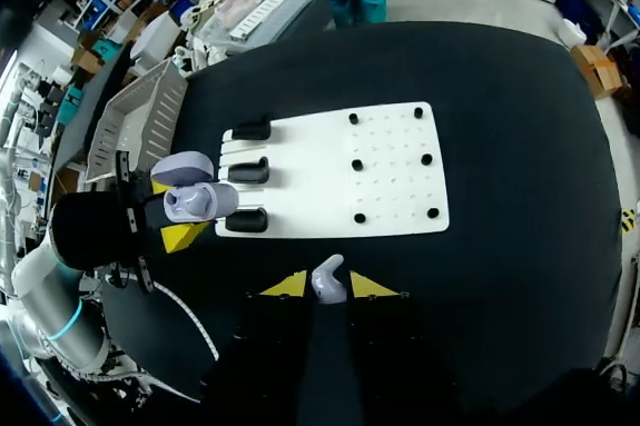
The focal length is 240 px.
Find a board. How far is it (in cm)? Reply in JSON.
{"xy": [397, 188], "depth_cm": 25.4}
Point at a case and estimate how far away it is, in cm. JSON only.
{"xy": [197, 198], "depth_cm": 11.6}
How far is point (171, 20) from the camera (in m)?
1.082
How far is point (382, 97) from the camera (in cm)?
29.1
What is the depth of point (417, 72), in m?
0.287
